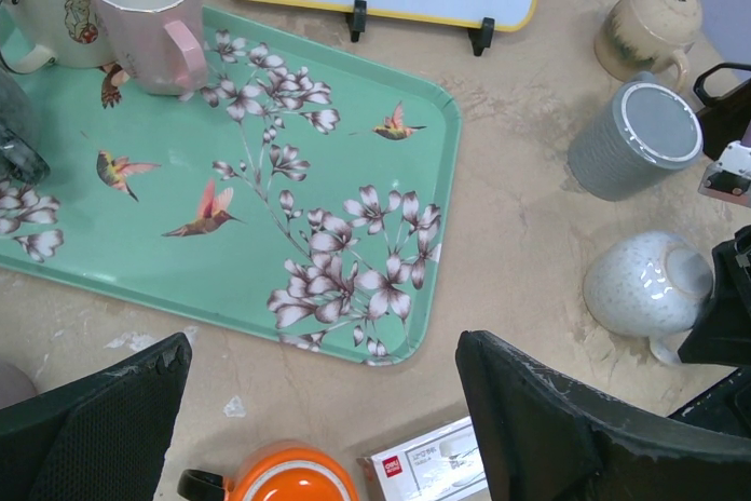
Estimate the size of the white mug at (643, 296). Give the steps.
Actual size ≈ 10.0 cm
Edges: (622, 334), (679, 237)
Size in the image = sqrt((679 - 622)^2 + (334 - 237)^2) = 113 px
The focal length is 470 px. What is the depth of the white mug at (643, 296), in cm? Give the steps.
Depth = focal length * actual size / size in the image = 470 * 10.0 / 113 = 41.6 cm
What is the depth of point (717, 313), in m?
0.371
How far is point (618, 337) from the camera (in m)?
0.461
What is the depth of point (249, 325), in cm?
37.9
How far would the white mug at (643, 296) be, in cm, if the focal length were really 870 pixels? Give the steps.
Depth = focal length * actual size / size in the image = 870 * 10.0 / 113 = 77.0 cm
